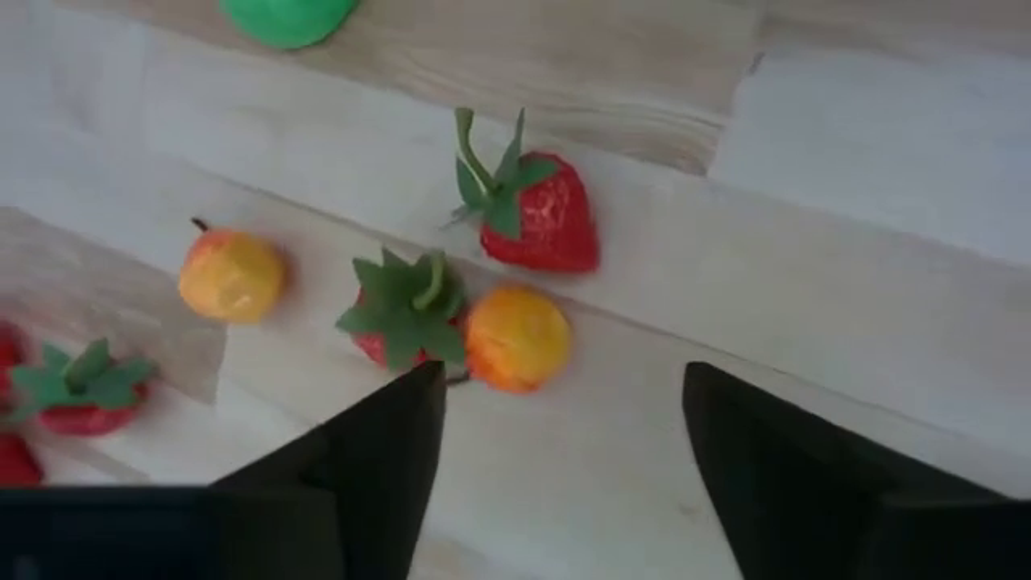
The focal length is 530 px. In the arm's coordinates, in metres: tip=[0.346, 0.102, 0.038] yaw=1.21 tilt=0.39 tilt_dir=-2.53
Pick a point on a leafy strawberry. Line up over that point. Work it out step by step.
Leafy strawberry: pixel (405, 314)
Where the gripper would land: (606, 331)
Error right in the picture ≈ -0.051 m
Error up in the picture ≈ 0.007 m
Picture right, in the arm's axes = (cos(yaw), sin(yaw)) = (cos(1.21), sin(1.21)) = (0.353, 0.936)
Picture up, in the arm's axes = (-sin(yaw), cos(yaw)) = (-0.936, 0.353)
Move = error right × picture right + error up × picture up = -0.051 × (0.353, 0.936) + 0.007 × (-0.936, 0.353) = (-0.025, -0.045) m
Target = tip + move = (0.346, 0.102) + (-0.025, -0.045) = (0.321, 0.057) m
Length of the move = √((-0.025)² + (-0.045)²) = 0.051 m
Lined up before moving (within 0.02 m)? 0.051 ≥ 0.02, so no
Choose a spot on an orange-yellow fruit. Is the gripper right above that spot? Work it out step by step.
Orange-yellow fruit: pixel (516, 337)
Where the gripper would land: (606, 331)
Error right in the picture ≈ -0.019 m
Error up in the picture ≈ 0.002 m
Picture right, in the arm's axes = (cos(yaw), sin(yaw)) = (cos(1.21), sin(1.21)) = (0.353, 0.936)
Picture up, in the arm's axes = (-sin(yaw), cos(yaw)) = (-0.936, 0.353)
Move = error right × picture right + error up × picture up = -0.019 × (0.353, 0.936) + 0.002 × (-0.936, 0.353) = (-0.009, -0.017) m
Target = tip + move = (0.346, 0.102) + (-0.009, -0.017) = (0.337, 0.085) m
Length of the move = √((-0.009)² + (-0.017)²) = 0.019 m
Lined up (within 0.02 m)? 0.019 < 0.02, so yes
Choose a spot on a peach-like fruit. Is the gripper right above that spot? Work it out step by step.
Peach-like fruit: pixel (231, 274)
Where the gripper would land: (606, 331)
Error right in the picture ≈ -0.114 m
Error up in the picture ≈ 0.015 m
Picture right, in the arm's axes = (cos(yaw), sin(yaw)) = (cos(1.21), sin(1.21)) = (0.353, 0.936)
Picture up, in the arm's axes = (-sin(yaw), cos(yaw)) = (-0.936, 0.353)
Move = error right × picture right + error up × picture up = -0.114 × (0.353, 0.936) + 0.015 × (-0.936, 0.353) = (-0.054, -0.101) m
Target = tip + move = (0.346, 0.102) + (-0.054, -0.101) = (0.292, 0.001) m
Length of the move = √((-0.054)² + (-0.101)²) = 0.115 m
Lined up (within 0.02 m)? 0.115 ≥ 0.02, so no
